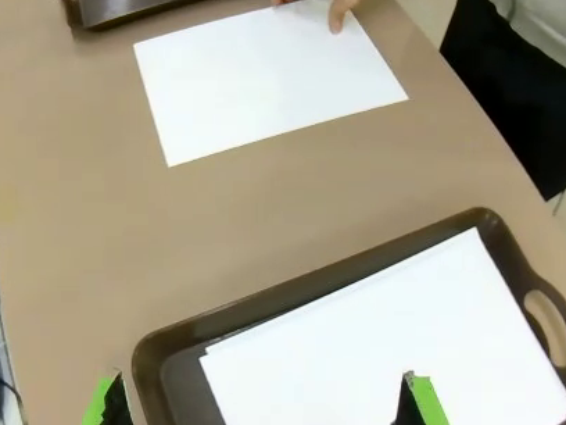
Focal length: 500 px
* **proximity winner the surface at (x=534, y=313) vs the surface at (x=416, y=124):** surface at (x=534, y=313)
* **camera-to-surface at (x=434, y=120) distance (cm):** 58
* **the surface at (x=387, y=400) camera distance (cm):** 42
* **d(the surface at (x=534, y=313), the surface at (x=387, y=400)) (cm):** 18
